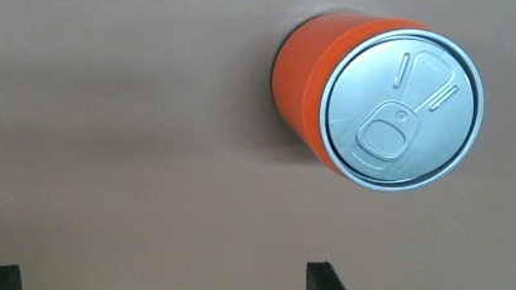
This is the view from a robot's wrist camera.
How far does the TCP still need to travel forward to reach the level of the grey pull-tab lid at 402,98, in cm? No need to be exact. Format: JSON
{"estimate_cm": 31}
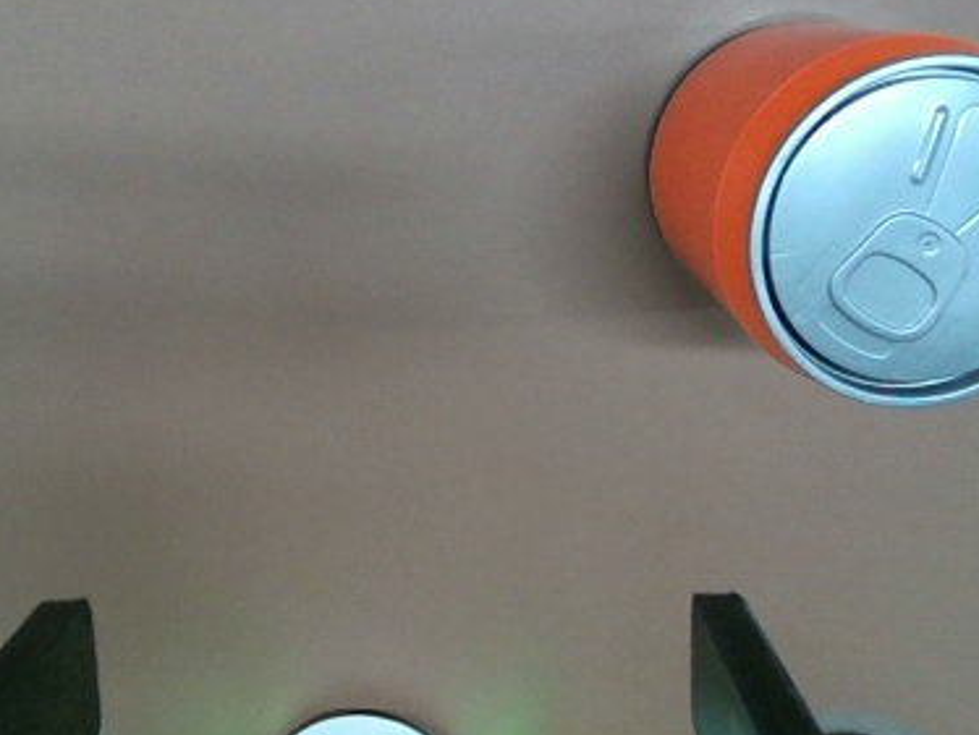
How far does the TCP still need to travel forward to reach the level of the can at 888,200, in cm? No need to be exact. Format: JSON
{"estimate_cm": 30}
